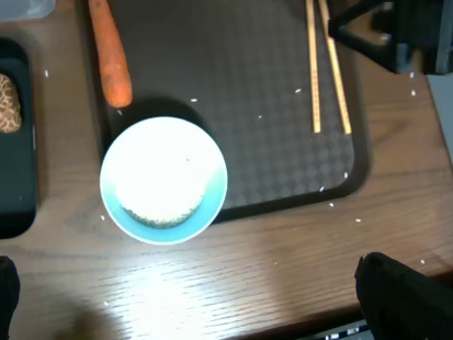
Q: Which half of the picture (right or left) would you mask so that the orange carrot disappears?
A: left
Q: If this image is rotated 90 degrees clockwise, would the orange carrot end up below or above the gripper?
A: above
